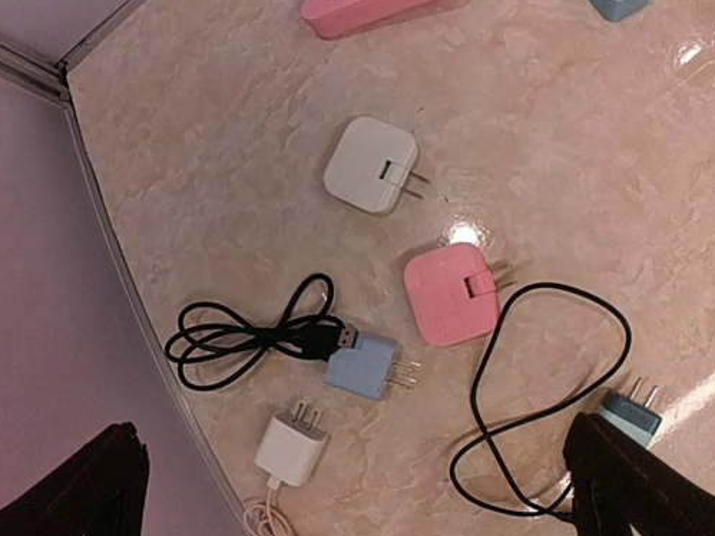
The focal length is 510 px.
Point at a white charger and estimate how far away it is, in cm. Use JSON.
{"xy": [371, 164], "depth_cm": 36.9}
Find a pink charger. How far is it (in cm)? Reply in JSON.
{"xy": [450, 293], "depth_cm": 33.4}
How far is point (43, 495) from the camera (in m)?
0.06
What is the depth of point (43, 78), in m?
0.52
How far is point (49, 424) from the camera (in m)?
0.30
